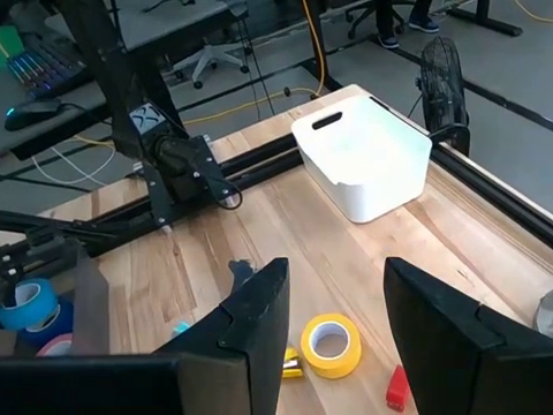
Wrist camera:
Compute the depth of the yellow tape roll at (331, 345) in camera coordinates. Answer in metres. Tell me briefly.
Estimated at 0.394 m.
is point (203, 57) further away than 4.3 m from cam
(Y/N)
N.
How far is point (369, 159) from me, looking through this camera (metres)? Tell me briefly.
Maybe 0.535 m.
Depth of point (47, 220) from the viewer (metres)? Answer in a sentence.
I'd estimate 0.541 m.
